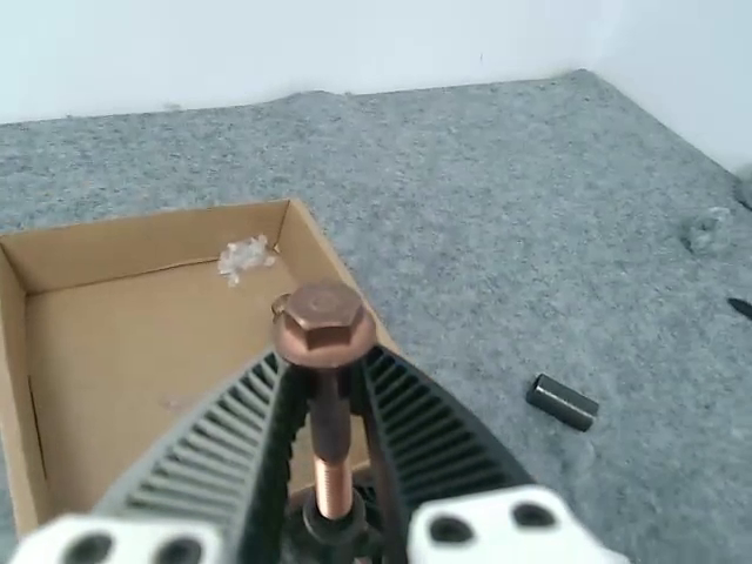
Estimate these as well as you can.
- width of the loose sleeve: 18mm.
